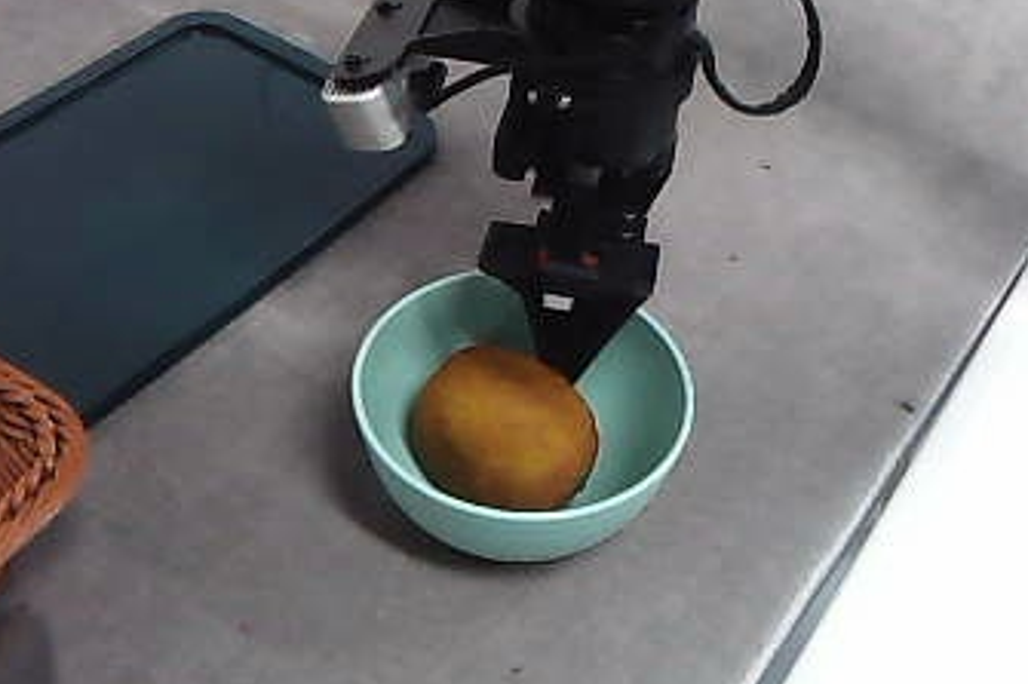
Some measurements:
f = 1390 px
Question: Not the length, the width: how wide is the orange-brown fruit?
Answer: 67 mm

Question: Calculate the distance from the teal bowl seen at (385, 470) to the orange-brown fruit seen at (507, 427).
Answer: 45 mm

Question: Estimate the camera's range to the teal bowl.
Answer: 472 mm

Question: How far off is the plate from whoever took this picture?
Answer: 611 mm

